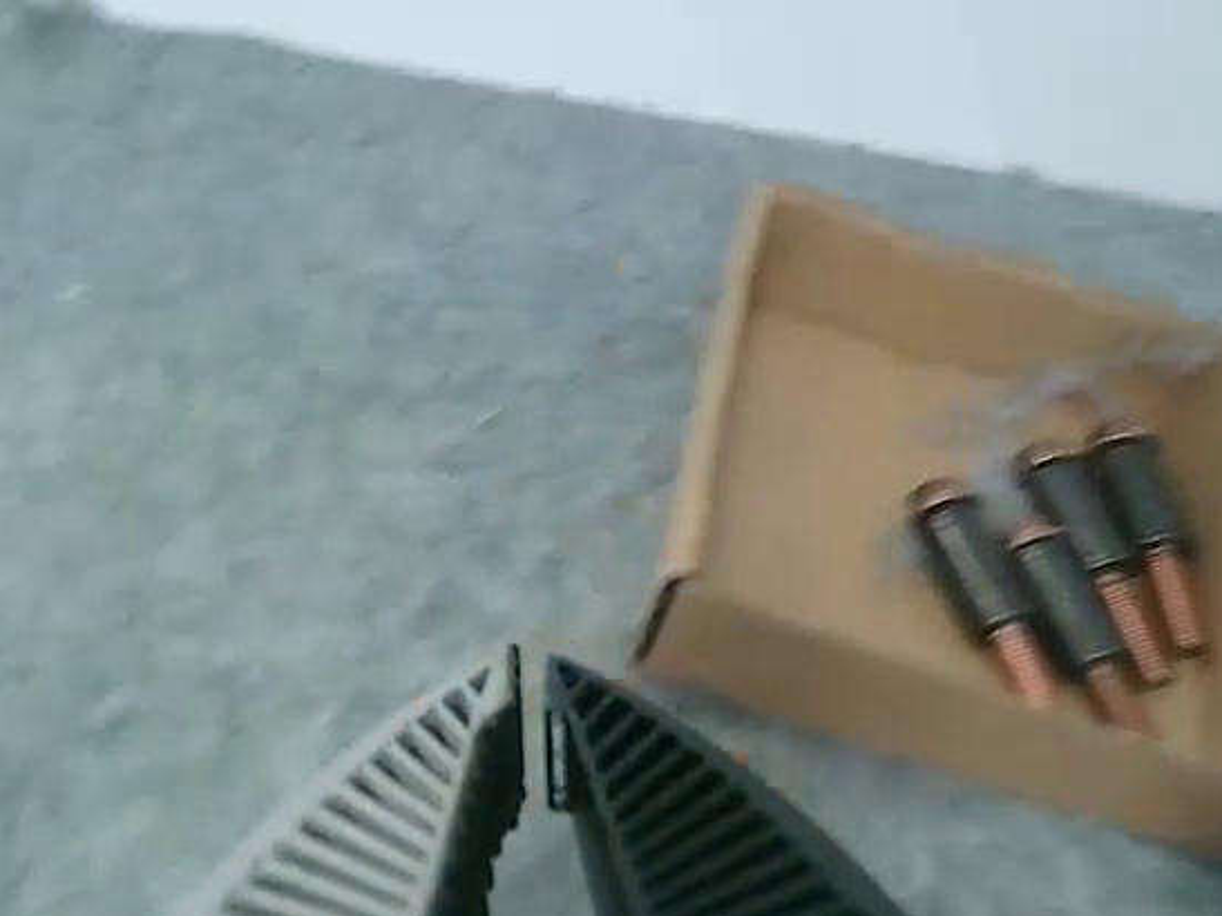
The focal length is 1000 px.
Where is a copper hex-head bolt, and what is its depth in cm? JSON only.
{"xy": [966, 559], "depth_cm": 27.5}
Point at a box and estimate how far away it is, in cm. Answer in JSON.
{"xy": [856, 325], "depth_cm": 33.5}
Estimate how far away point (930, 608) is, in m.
0.281
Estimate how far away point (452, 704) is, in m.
0.118
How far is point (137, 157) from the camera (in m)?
0.301
